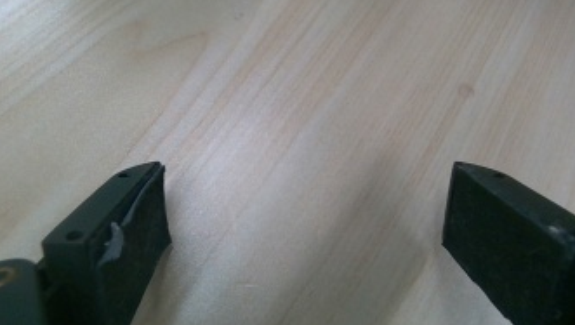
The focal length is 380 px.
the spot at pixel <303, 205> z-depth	11.1 centimetres
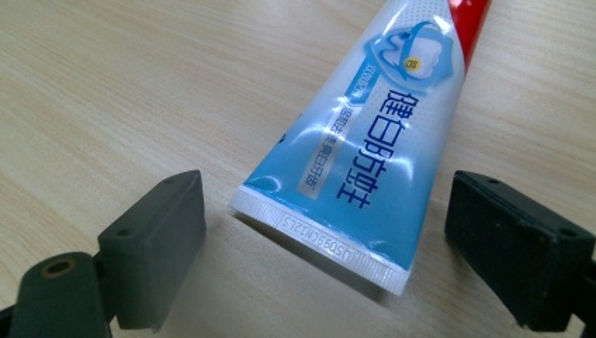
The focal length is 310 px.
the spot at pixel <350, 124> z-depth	10.1 centimetres
